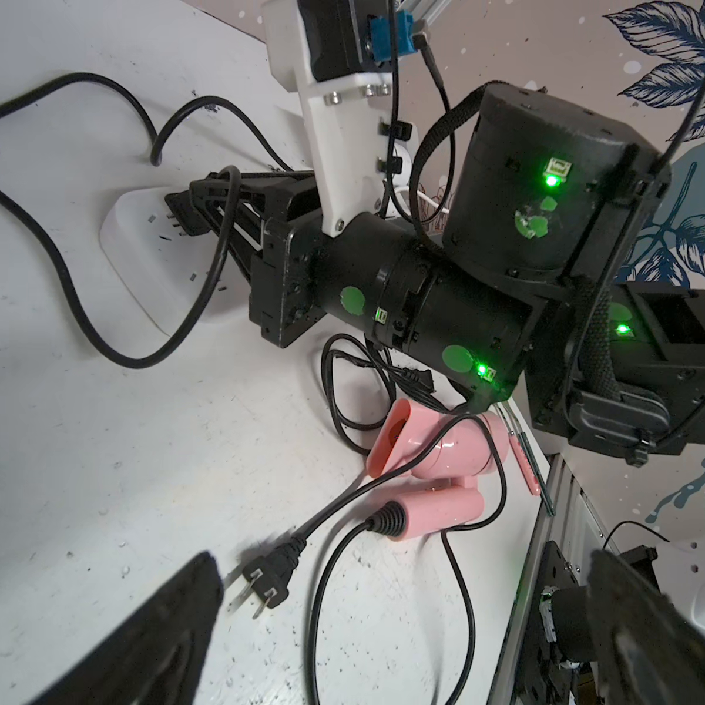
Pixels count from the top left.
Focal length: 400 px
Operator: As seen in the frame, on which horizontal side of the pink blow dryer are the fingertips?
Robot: Left
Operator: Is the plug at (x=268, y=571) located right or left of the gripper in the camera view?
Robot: Left
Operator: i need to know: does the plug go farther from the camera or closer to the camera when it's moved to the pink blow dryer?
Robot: Farther
